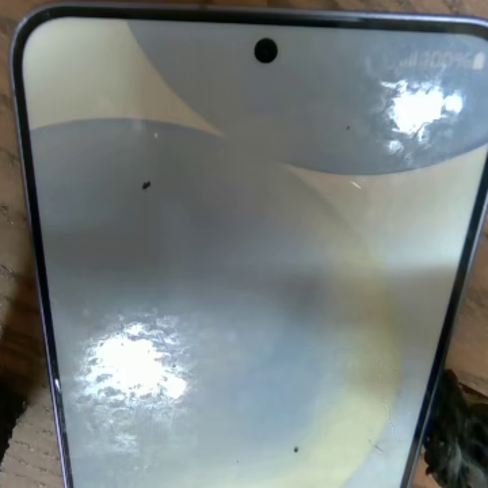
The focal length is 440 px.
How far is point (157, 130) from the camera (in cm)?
7.1
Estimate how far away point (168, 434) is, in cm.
9.4
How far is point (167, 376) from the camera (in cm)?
8.8
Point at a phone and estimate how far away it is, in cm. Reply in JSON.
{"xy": [260, 147], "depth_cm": 7.2}
